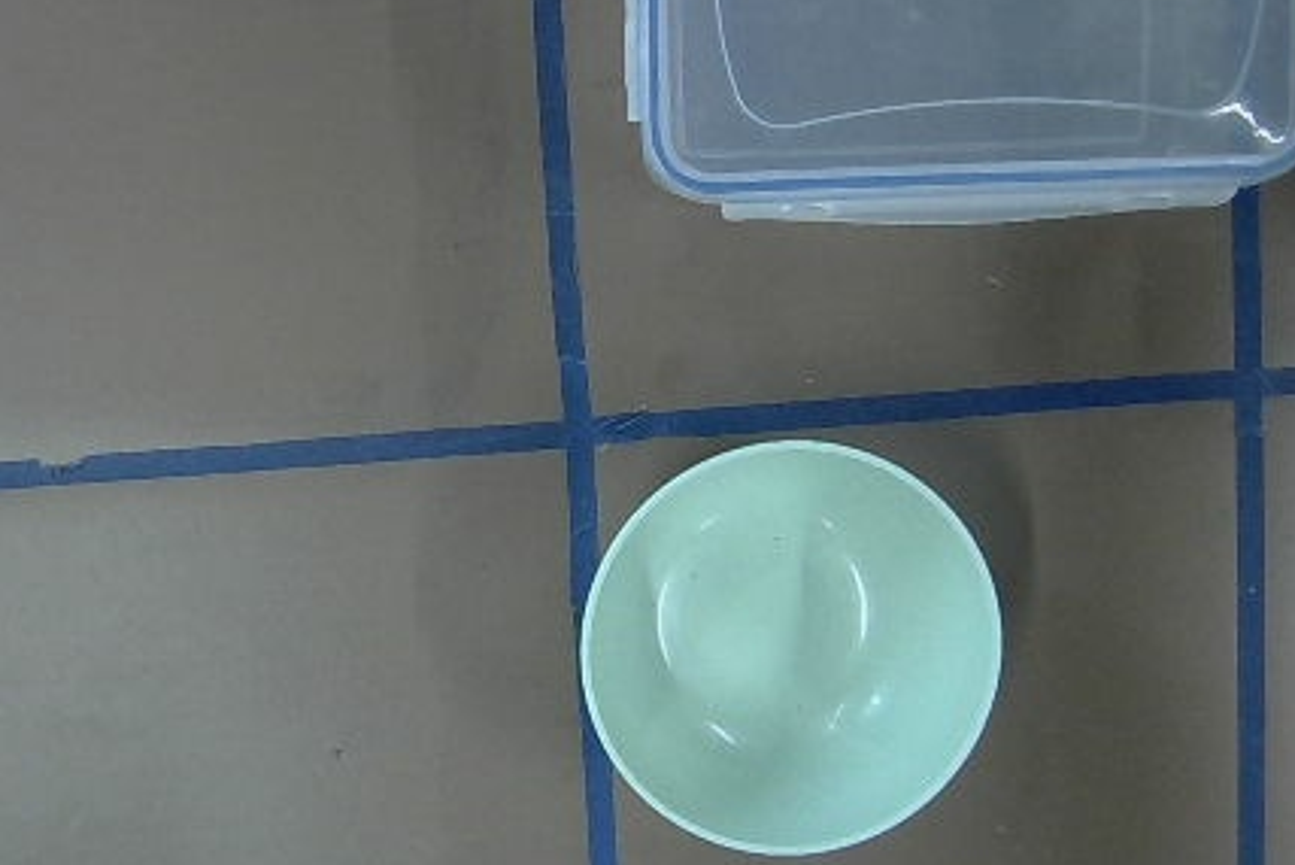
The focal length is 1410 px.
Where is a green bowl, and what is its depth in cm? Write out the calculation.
Location: (793, 641)
Edges: (643, 795), (939, 499)
Apparent size = sqrt((939 - 643)^2 + (795 - 499)^2) = 419 px
True size ≈ 13.4 cm
Distance = focal length * true size / apparent size = 1410 * 13.4 / 419 = 45.1 cm
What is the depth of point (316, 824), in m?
0.510
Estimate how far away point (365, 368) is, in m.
0.491
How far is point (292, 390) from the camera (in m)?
0.492
